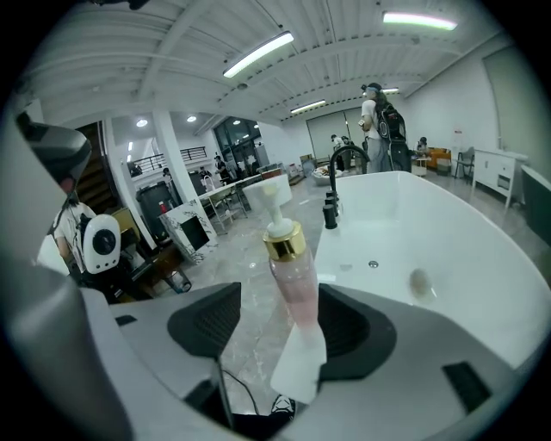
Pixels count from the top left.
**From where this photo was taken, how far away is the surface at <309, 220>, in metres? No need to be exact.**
1.87

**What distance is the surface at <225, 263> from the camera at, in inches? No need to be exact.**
58

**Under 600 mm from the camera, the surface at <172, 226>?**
No

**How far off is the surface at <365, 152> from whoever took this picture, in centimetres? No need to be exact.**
50

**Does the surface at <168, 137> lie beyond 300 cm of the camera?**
No

